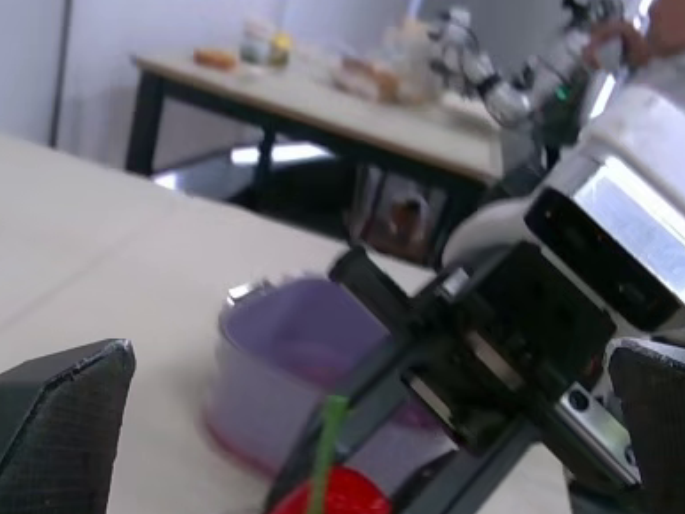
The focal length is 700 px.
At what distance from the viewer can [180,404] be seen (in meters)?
0.418

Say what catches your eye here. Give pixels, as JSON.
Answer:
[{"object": "purple colander", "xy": [281, 353]}]

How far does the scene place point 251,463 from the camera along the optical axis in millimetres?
384

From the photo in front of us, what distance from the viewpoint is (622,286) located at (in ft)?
0.452

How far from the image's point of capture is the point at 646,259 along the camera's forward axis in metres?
0.131

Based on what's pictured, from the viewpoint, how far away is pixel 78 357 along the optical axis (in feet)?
0.270

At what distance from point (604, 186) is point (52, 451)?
10.8 centimetres

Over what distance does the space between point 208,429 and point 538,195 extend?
0.309m

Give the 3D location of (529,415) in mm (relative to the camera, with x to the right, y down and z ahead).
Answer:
(47, 40, 176)

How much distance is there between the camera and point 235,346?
0.368 metres

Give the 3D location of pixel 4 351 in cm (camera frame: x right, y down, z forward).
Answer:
(-21.0, 5.9, 42.0)

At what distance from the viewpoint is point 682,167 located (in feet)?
0.450

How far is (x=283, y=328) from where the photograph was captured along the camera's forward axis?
1.554ft

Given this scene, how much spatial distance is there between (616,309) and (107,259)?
497 millimetres
